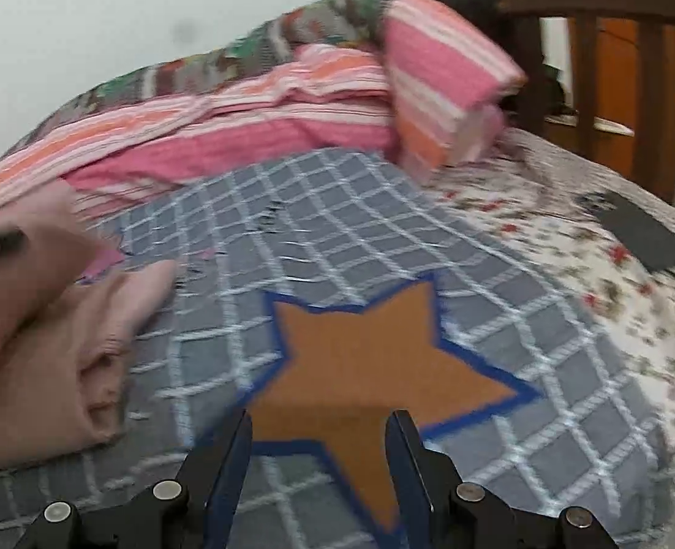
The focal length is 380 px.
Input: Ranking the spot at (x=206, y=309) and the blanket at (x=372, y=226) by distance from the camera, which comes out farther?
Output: As for the spot at (x=206, y=309) and the blanket at (x=372, y=226), the farther away is the blanket at (x=372, y=226).
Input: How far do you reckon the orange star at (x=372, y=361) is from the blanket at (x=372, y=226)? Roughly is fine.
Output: The distance separating the orange star at (x=372, y=361) and the blanket at (x=372, y=226) is roughly 19 cm.
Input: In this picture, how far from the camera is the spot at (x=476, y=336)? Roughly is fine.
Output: In this image, the depth of the spot at (x=476, y=336) is roughly 21 cm.
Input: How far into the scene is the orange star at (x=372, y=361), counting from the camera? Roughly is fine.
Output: The depth of the orange star at (x=372, y=361) is 21 cm.
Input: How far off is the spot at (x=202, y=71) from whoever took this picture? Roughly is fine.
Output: The picture puts the spot at (x=202, y=71) at a depth of 63 cm.
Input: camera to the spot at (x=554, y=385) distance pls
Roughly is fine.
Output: The camera is separated from the spot at (x=554, y=385) by 19 cm.
